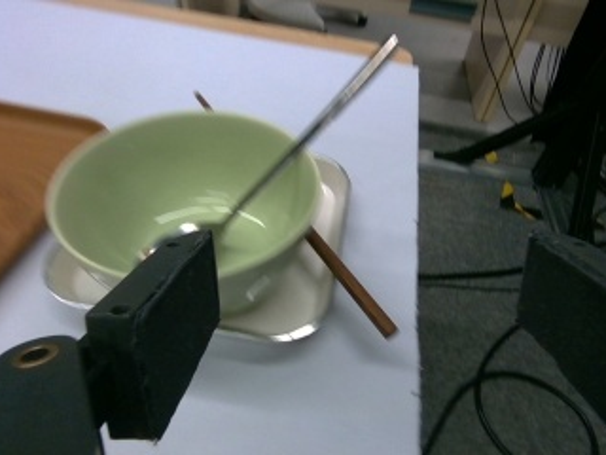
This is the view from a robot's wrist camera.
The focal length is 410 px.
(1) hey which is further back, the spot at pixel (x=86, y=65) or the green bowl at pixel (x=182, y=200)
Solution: My answer is the spot at pixel (x=86, y=65).
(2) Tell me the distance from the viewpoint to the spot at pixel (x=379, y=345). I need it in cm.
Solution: That's 21.7 cm.
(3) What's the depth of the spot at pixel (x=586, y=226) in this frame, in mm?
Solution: Roughly 1056 mm.
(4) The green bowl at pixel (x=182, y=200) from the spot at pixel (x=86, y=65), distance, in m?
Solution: 0.238 m
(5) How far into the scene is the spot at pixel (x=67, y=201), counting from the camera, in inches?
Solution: That's 7.7 in.
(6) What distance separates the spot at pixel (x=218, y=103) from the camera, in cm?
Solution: Estimated at 36.9 cm.
